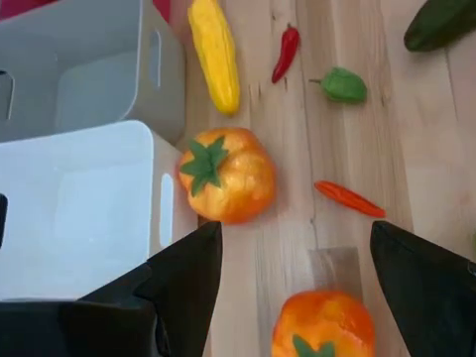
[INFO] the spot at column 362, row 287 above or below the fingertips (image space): below
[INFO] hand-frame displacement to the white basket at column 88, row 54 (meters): 0.221 to the left, 0.069 up, 0.306 forward
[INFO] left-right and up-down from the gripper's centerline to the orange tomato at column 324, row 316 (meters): 0.026 to the right, 0.093 down
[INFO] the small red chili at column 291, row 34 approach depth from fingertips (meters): 0.235
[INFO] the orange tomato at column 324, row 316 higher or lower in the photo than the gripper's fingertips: lower
